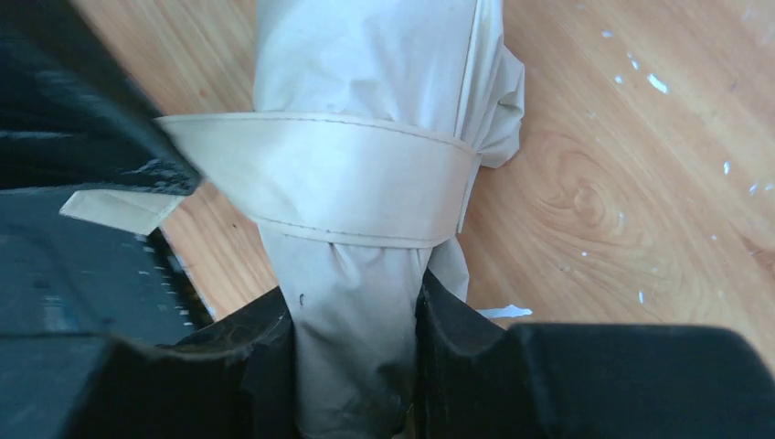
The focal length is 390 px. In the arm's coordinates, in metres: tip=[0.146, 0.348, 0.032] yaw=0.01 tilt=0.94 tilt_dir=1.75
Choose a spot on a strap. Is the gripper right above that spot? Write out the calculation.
Strap: pixel (340, 178)
Going straight down, the gripper lands at: (382, 260)
Error right in the image ≈ 0.009 m (measured parallel to the ground, though from here the point appears left of the landing spot)
Error up in the image ≈ 0.026 m
Image right, in the arm's axes = (cos(yaw), sin(yaw)) = (cos(0.01), sin(0.01)) = (1.000, 0.010)
Image up, in the arm's axes = (-sin(yaw), cos(yaw)) = (-0.010, 1.000)
Move = error right · image right + error up · image up = 0.009 · (1.000, 0.010) + 0.026 · (-0.010, 1.000) = (0.009, 0.026) m
Target = tip + move = (0.146, 0.348) + (0.009, 0.026) = (0.155, 0.374) m
Length of the move = √(0.009² + 0.026²) = 0.028 m
Lined up (within 0.02 m)? 0.028 ≥ 0.02, so no
